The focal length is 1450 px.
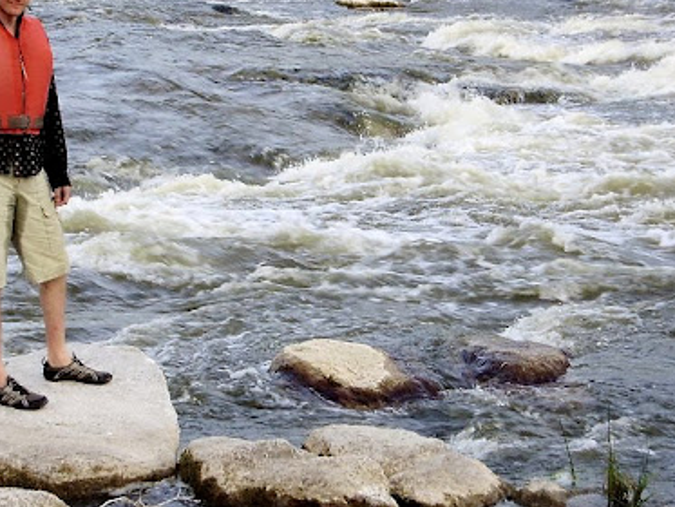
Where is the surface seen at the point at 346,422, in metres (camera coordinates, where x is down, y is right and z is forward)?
(0.65, 0.03, 5.64)

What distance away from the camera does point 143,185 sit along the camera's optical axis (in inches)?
392

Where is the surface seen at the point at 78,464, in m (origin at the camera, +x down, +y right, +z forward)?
(0.70, -0.86, 4.79)

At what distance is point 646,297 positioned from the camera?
7.57m

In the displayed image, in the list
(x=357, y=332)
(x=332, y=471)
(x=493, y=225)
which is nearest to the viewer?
(x=332, y=471)

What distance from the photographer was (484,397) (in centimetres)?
595

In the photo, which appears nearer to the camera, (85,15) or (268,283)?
(268,283)

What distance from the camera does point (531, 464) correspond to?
531cm

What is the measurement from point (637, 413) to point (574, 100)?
813cm

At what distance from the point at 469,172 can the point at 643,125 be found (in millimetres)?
2496

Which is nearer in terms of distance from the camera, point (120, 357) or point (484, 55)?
point (120, 357)

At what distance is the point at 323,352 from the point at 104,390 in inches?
44.0

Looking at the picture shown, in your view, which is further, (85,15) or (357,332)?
(85,15)

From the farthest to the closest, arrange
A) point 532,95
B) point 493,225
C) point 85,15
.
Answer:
1. point 85,15
2. point 532,95
3. point 493,225

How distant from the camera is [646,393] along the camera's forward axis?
20.0ft

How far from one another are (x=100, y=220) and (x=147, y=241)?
60 cm

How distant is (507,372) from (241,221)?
3.22m

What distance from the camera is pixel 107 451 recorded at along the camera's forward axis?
16.0 feet

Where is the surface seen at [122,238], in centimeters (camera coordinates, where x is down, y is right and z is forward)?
(-9, -125, 840)

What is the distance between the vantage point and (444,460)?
4.98 metres

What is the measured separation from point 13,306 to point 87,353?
1.65 meters

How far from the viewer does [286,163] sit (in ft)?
35.4

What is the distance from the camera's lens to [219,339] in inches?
262
